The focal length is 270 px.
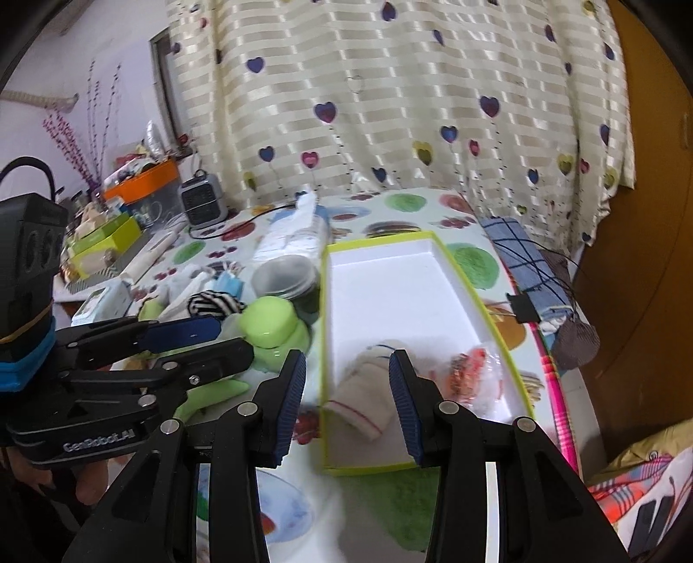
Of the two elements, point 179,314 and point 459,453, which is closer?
point 459,453

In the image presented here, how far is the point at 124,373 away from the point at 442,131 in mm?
721

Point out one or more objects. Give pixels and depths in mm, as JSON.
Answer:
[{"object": "green-rimmed white box", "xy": [403, 286], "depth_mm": 317}, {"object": "crinkled red-printed packet", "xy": [477, 373], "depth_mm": 181}, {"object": "rolled white sock", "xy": [368, 390], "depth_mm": 170}]

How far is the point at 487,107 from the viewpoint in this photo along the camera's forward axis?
518mm

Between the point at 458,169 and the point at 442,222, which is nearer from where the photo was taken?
the point at 442,222

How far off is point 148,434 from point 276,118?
0.749m

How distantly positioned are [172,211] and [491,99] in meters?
1.077

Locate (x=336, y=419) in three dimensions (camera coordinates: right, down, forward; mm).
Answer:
(-6, 98, 187)

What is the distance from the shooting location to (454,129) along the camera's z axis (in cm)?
53.2

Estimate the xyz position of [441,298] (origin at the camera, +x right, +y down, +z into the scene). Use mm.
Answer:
(110, 9, 290)

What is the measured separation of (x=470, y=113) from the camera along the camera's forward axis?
1.750ft

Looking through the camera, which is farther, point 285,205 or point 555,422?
point 285,205

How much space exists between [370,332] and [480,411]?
0.447ft

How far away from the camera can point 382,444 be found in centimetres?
17.5

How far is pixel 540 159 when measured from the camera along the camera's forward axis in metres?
0.555

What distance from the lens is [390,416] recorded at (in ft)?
0.563

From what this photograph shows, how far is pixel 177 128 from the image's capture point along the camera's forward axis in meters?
0.696

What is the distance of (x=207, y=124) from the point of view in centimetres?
55.6
